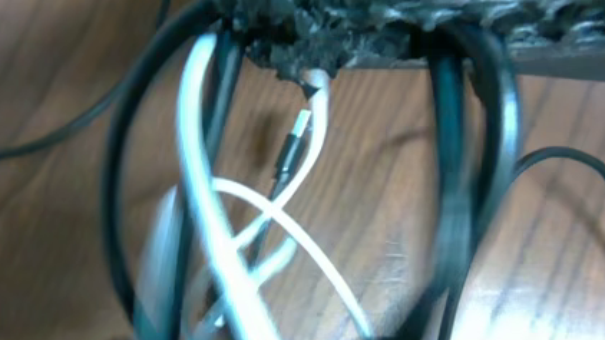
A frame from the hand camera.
what's the real distance point column 109, row 299 to point column 320, row 147
Use inches.
Approx. 5.2 inches.
what's the real distance point column 55, row 208 to point column 595, row 32
Use inches.
Approx. 9.3 inches.
what's the real distance point column 392, row 243 to point column 98, row 323
Use inches.
Approx. 6.0 inches.
Which is closer to the camera if you compare point column 98, row 323 and point column 595, row 32?
Point column 595, row 32.
Along the viewing direction, how far away is point column 320, row 147? Use inches.
Approx. 9.9 inches.
i need the depth for point column 109, row 299
Use inches.
Approx. 8.7 inches.
Depth reading at point column 55, row 208? Use inches.
Approx. 8.9 inches.
